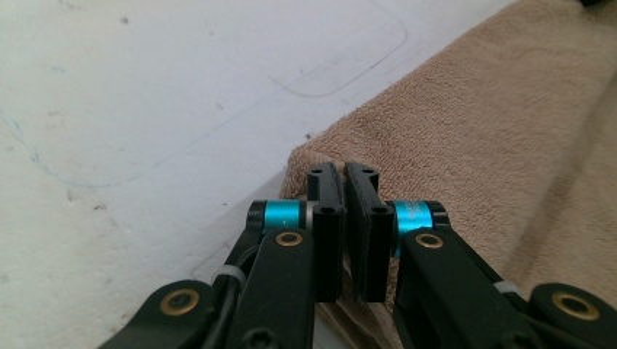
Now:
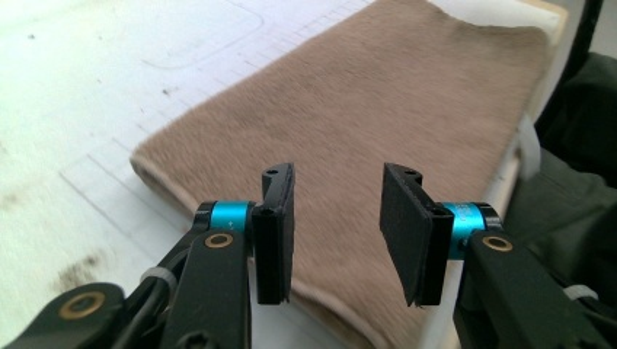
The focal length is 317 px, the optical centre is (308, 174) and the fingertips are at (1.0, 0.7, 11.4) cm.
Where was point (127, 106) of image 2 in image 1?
[262, 156]
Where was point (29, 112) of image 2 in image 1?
[138, 156]
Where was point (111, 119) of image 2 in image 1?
[245, 179]
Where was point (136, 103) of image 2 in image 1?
[272, 151]
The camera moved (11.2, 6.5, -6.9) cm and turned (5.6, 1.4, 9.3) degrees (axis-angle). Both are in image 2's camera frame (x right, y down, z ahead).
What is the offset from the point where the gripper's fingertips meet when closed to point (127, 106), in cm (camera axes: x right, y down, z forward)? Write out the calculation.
Match in image 1: (262, 156)
Lens distortion: small
Corrected for the turn = (262, 156) rotated by (-5.6, -1.4, -9.3) degrees = (254, 195)
Parallax in x = 254 - 127 = 127 px
Pixels from centre = 254 - 308 = -54 px
Depth = (focal length * move right - pixels from centre * move ahead) / parallax = (317 * 11.2 - (-54) * (-6.9)) / 127 = (3550.4 - 372.6) / 127 = 3177.8 / 127 = 25.0 cm
Right of the camera = (x - centre x) * depth / focal length = (127 - 308) * 25.0 / 317 = -14.3 cm
Down from the camera = (y - centre y) * depth / focal length = (106 - 174) * 25.0 / 317 = -5.4 cm
From the fingertips = (right, down, depth) - fingertips = (-14.3, -5.4, 25.0) - (1.0, 0.7, 11.4) = (-15.3, -6.1, 13.6) cm
If I closed now, would that point be between the fingertips? no
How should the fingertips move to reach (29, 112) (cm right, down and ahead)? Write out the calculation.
Match in image 1: (138, 156)
Lens distortion: small
Corrected for the turn = (138, 156) rotated by (-5.6, -1.4, -9.3) degrees = (129, 216)
Parallax in y = 216 - 112 = 104 px
Pixels from centre = 216 - 174 = 42 px
Depth = (focal length * move down - pixels from centre * move ahead) / parallax = (317 * 6.5 - 42 * (-6.9)) / 104 = (2060.5 - (-289.8)) / 104 = 2350.3 / 104 = 22.6 cm
Right of the camera ≈ -20.1 cm
Down from the camera ≈ -4.5 cm
From the fingertips = (right, down, depth) - fingertips = (-20.1, -4.5, 22.6) - (1.0, 0.7, 11.4) = (-21.1, -5.2, 11.2) cm
If I closed now, would that point be between the fingertips? no
